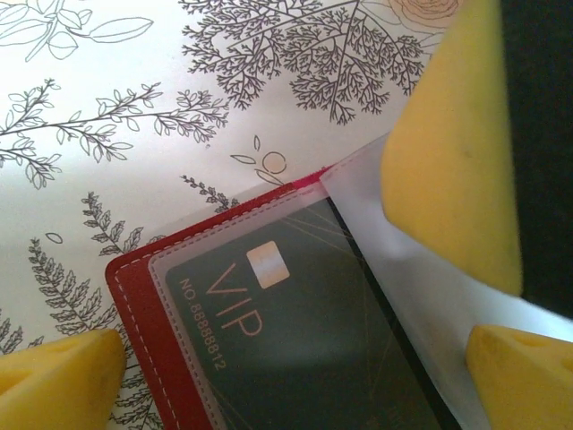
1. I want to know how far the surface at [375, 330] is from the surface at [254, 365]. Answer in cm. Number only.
3.3
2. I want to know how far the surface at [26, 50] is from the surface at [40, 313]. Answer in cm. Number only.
8.3
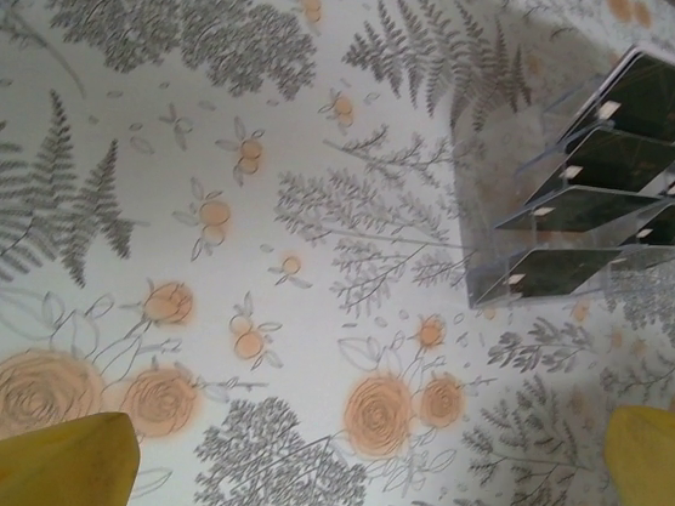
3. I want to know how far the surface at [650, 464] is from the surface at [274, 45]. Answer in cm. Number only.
23.6
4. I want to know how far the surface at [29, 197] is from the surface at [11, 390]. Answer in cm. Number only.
7.1
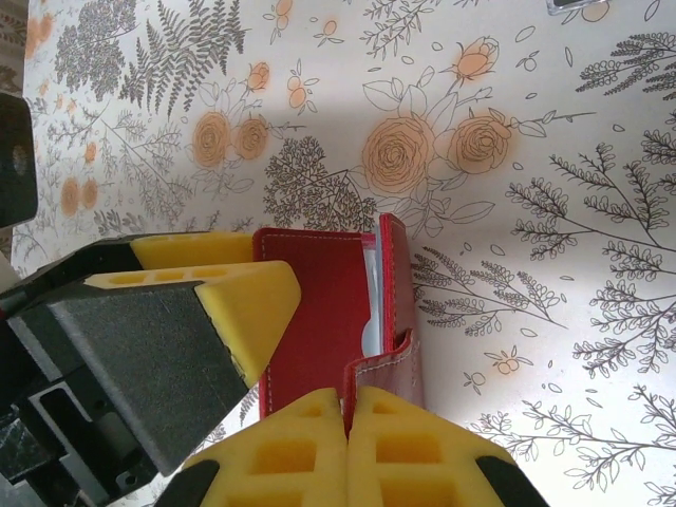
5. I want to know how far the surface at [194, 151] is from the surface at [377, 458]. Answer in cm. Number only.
27.8
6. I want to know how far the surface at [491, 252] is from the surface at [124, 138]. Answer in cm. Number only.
32.2
